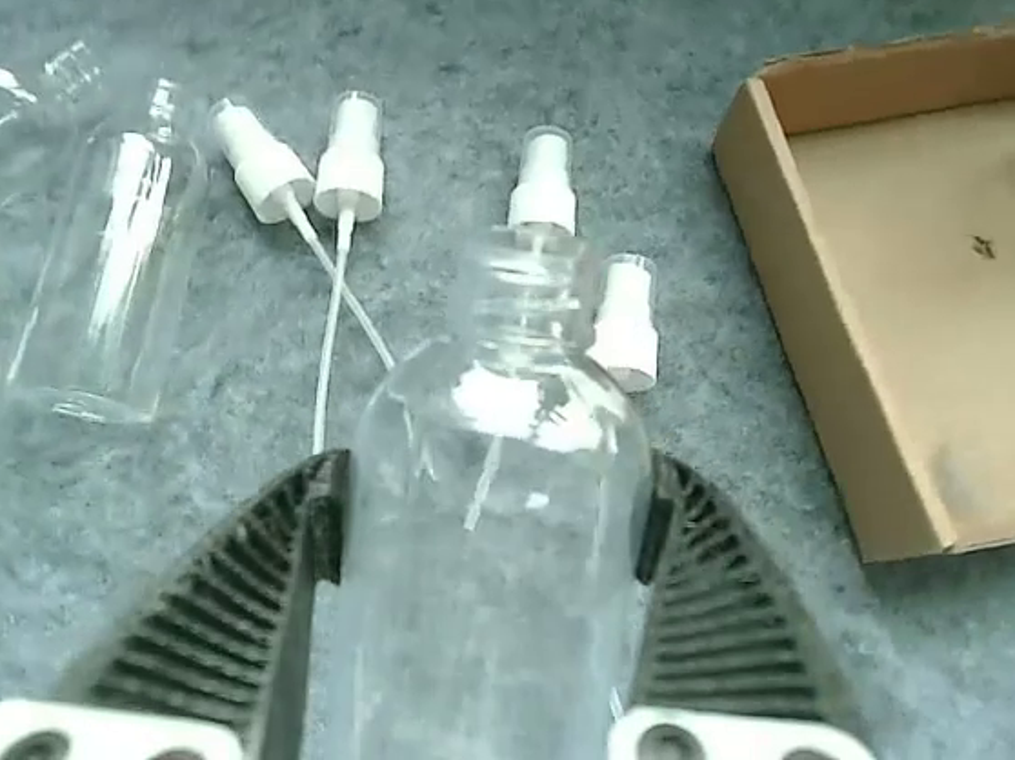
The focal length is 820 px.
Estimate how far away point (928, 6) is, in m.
0.322
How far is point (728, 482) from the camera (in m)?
0.256
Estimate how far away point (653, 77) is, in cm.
30.7
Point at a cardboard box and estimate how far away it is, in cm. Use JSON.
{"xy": [788, 251], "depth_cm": 25.4}
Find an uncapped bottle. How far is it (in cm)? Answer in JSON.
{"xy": [486, 399], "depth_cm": 10.7}
